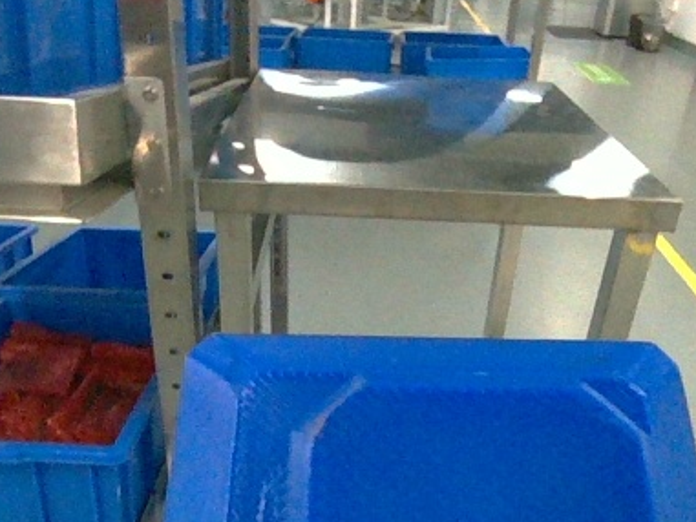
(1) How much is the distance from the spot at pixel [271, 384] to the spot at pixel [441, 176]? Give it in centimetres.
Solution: 86.3 centimetres
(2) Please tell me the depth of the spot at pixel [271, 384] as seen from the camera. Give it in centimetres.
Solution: 6.5 centimetres
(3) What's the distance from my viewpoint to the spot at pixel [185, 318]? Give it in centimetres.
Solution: 85.4 centimetres
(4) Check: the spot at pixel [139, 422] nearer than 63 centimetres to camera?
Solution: No
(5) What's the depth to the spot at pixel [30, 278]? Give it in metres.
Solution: 1.433 metres
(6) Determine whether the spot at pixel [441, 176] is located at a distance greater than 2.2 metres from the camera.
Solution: No
